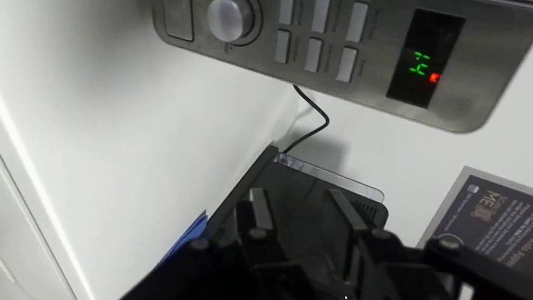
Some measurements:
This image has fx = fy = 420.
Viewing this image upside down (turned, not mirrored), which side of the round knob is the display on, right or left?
left
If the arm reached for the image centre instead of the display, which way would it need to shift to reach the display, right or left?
right
